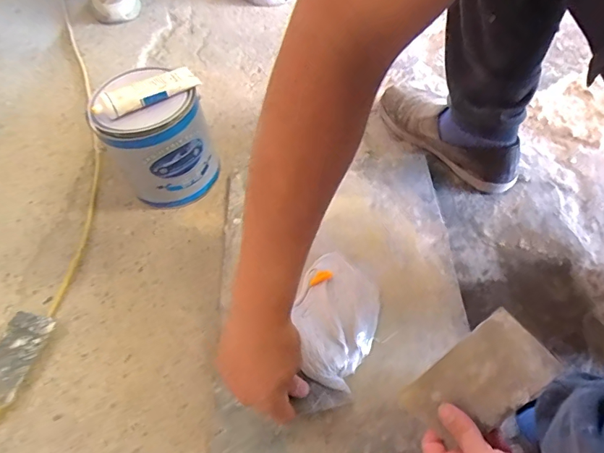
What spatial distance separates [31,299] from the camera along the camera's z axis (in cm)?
61.1

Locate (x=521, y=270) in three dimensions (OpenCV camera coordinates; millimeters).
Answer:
(316, 63, 598)

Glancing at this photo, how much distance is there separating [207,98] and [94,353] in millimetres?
507

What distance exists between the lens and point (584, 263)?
1.958ft

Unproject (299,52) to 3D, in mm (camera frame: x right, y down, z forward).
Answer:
(-1, -125, 302)

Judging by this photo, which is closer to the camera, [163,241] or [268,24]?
[163,241]

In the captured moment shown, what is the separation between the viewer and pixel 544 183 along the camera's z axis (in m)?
0.678

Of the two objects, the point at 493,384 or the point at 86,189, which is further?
the point at 86,189

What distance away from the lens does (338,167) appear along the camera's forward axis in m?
0.355

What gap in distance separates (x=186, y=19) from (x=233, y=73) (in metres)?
0.238

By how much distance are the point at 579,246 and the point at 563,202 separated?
0.081 meters

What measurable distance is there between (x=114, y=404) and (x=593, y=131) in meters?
0.872

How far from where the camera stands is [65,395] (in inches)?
20.92

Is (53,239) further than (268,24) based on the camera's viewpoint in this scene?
No

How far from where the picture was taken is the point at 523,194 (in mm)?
671

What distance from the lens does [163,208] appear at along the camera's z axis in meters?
0.687

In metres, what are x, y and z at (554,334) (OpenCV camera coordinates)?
(0.330, 0.141, 0.542)

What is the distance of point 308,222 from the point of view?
36.6 centimetres

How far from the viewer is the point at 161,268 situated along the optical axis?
2.047 feet

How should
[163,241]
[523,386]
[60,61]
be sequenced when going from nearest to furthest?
1. [523,386]
2. [163,241]
3. [60,61]

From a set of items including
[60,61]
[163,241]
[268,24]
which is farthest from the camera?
[268,24]

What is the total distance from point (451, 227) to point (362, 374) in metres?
0.274

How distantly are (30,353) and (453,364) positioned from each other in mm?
526
